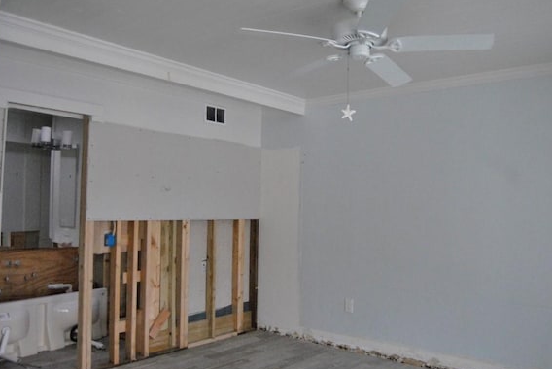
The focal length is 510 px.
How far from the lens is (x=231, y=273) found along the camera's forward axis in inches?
218

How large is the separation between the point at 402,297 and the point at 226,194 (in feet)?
6.62

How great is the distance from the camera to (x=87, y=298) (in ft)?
13.6

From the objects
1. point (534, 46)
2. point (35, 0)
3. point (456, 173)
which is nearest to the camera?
point (35, 0)

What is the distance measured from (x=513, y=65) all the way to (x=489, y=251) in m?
1.48

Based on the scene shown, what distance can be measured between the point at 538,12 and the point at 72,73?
10.9ft

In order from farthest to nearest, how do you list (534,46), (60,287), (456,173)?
1. (60,287)
2. (456,173)
3. (534,46)

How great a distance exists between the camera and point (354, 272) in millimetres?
4901

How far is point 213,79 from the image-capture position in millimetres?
4346

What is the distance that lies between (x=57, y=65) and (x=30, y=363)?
8.24 feet

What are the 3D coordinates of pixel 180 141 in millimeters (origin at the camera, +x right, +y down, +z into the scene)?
(-899, -407, 4791)

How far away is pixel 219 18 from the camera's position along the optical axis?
3048 millimetres

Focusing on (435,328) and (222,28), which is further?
(435,328)

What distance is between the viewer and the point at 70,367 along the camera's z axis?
427 centimetres

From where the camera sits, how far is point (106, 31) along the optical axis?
3335 millimetres

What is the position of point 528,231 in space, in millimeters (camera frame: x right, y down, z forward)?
(1969, 368, 3908)

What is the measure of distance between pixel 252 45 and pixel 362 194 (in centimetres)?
199

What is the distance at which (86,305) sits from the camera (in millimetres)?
4106

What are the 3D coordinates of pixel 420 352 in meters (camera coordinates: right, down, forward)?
(1.27, 1.49, 4.43)

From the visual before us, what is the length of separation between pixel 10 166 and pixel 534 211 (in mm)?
5756

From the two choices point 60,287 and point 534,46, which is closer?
point 534,46

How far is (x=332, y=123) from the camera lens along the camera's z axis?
514 cm
